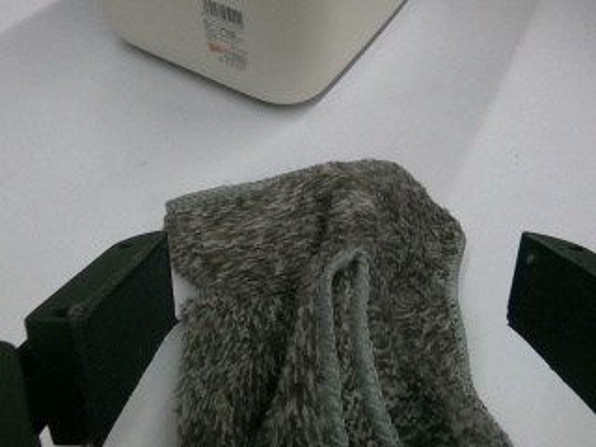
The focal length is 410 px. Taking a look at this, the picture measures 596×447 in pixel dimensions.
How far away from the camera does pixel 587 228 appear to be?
0.21 metres

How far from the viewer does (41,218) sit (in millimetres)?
207

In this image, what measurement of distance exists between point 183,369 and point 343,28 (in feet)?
0.63

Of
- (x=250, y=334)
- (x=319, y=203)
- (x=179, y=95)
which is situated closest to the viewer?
(x=250, y=334)

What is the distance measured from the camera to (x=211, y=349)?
0.459 ft

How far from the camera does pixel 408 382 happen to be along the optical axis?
0.359ft

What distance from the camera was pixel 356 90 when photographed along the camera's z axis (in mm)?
266

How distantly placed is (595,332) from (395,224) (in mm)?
91

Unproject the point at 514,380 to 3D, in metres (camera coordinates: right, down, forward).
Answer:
(0.092, 0.066, 0.168)

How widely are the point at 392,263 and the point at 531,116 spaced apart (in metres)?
0.17

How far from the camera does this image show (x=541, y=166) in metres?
0.23

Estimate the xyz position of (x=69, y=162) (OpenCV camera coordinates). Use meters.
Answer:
(-0.128, -0.034, 0.228)

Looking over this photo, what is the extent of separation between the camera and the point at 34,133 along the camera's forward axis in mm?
240

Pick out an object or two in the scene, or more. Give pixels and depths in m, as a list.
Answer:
- cloth (330,308): 0.108 m
- tub (265,47): 0.210 m

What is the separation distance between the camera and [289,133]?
0.24 m

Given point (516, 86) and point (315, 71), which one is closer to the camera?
point (315, 71)

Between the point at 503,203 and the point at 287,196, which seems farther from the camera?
the point at 503,203

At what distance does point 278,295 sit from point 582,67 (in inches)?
11.24
